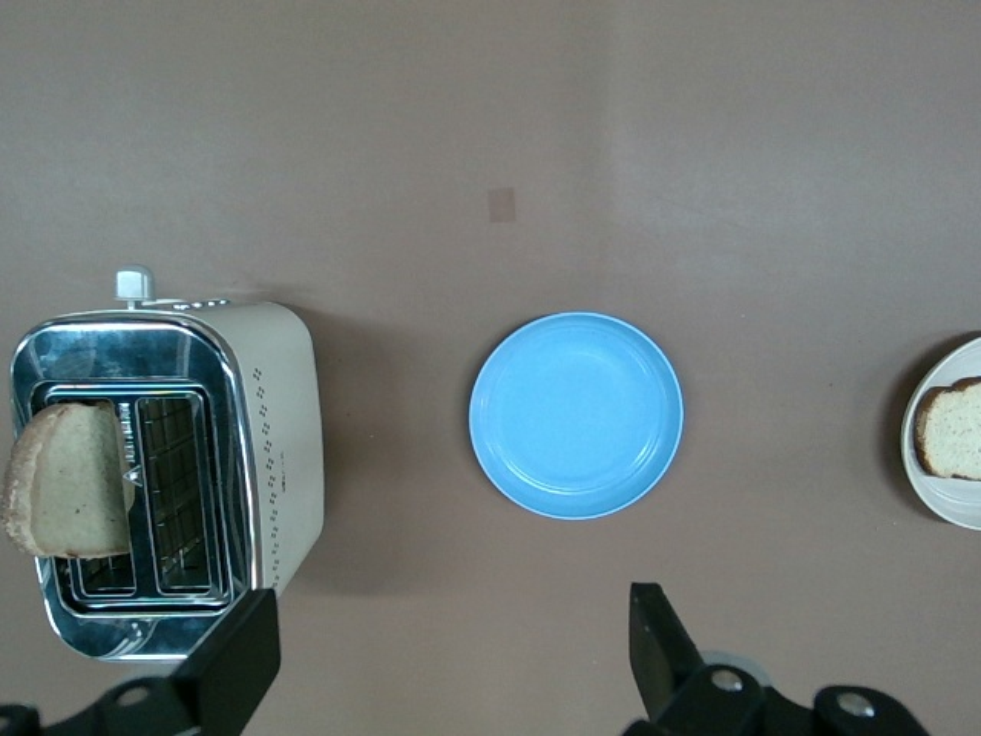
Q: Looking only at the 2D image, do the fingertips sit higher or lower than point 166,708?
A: higher
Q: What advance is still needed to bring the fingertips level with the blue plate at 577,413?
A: 40 centimeters
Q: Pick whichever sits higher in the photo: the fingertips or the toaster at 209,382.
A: the toaster at 209,382
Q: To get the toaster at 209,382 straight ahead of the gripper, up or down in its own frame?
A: up
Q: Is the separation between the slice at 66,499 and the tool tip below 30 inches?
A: yes
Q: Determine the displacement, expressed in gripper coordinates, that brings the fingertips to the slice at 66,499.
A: left by 26 centimeters, down by 3 centimeters, forward by 20 centimeters
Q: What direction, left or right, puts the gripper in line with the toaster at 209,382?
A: left
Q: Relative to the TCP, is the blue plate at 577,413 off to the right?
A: yes
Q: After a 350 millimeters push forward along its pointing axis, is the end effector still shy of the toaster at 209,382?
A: no
